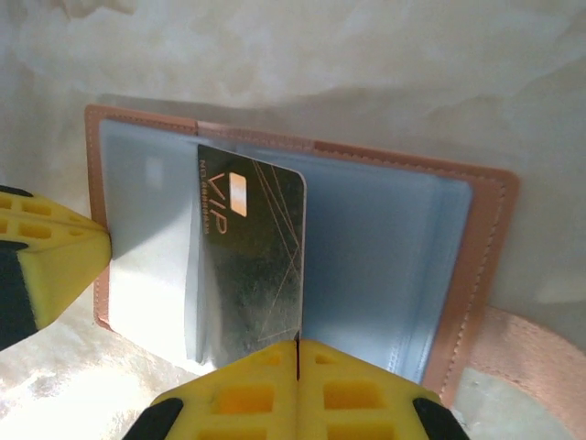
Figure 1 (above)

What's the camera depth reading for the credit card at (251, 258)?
Maybe 11.5 cm.
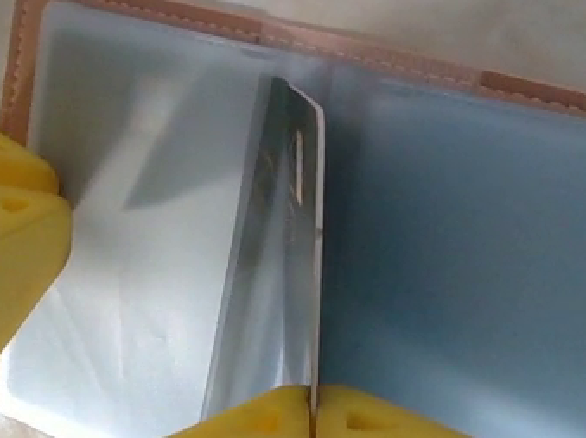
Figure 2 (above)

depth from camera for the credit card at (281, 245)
Approximately 13.0 cm.
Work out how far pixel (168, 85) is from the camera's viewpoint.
Its depth is about 13.1 cm.
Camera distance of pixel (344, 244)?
12.6 cm.
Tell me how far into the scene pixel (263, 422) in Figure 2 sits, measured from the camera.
Approximately 8.3 cm.
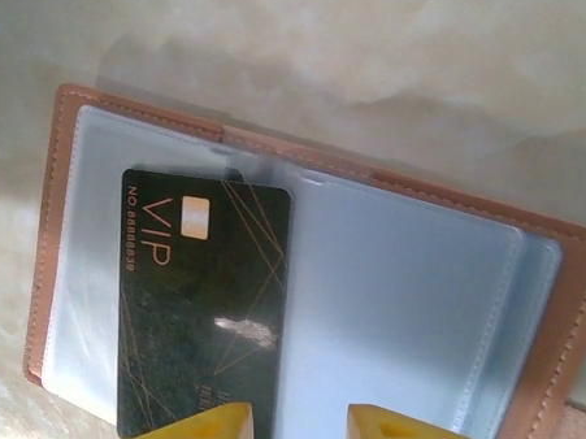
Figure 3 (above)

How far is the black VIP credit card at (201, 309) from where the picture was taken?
It's roughly 14.1 cm from the lens.
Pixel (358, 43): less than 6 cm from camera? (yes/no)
no
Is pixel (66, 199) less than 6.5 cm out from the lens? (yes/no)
no
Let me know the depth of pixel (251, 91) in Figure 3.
Pixel (251, 91) in Figure 3 sits about 14.1 cm away.
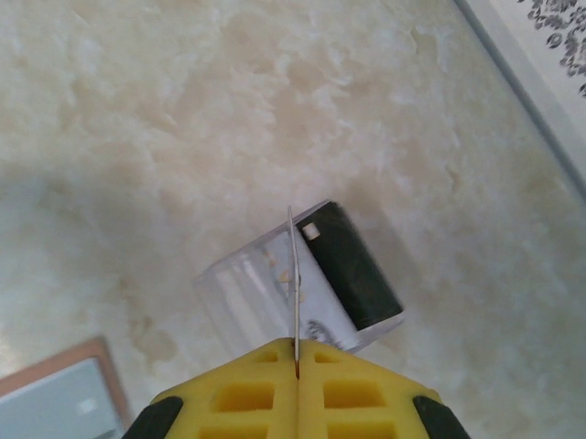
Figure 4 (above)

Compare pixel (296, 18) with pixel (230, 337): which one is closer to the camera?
Pixel (230, 337) sits closer.
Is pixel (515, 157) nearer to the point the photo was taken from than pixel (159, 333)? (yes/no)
no
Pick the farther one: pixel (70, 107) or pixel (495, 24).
Pixel (495, 24) is farther.
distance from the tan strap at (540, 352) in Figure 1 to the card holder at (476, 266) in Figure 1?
It comes to 3.2 cm.
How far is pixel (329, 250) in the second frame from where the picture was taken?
I'd estimate 12.8 cm.
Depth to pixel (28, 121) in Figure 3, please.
Its depth is about 17.3 cm.
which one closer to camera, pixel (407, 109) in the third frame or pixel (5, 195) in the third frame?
pixel (407, 109) in the third frame
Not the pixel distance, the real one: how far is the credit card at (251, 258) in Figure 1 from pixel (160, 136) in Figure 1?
Estimated: 6.2 cm.
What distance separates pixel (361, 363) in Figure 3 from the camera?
12.7 cm from the camera.
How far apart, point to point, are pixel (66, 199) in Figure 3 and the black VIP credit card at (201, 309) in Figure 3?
Around 5.7 cm.
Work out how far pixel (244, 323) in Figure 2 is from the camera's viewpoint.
It's 13.8 cm away.
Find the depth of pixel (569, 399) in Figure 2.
About 11.4 cm from the camera.
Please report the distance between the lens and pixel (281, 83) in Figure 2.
Looks like 12.2 cm.
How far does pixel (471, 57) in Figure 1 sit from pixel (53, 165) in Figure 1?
My estimate is 18.0 cm.
